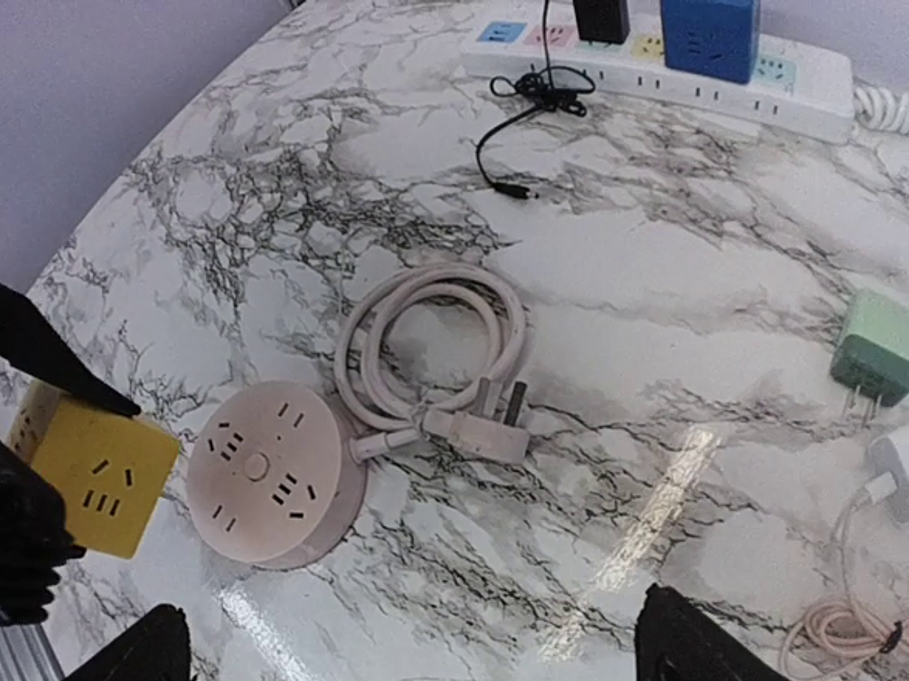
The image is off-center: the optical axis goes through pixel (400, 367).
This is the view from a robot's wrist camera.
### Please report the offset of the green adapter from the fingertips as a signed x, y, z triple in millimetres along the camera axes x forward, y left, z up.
(87, -213, 56)

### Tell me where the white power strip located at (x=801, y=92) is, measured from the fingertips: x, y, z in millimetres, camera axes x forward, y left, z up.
(149, -255, 228)

